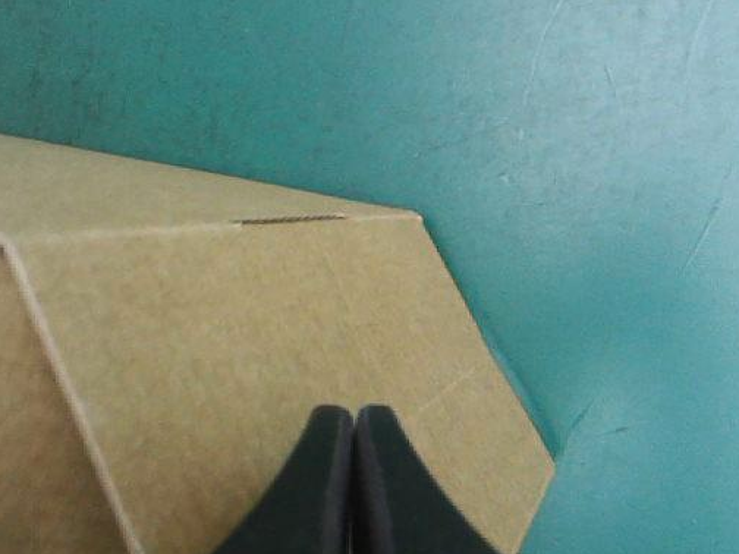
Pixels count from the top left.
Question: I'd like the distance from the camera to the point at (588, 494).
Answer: Around 260 millimeters.

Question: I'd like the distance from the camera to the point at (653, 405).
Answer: Around 250 millimeters.

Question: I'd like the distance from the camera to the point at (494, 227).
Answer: Around 264 millimeters.

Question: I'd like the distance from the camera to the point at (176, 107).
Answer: Around 305 millimeters.

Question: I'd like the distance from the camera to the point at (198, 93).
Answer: Around 301 millimeters.

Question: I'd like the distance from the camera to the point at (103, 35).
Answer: Around 313 millimeters.

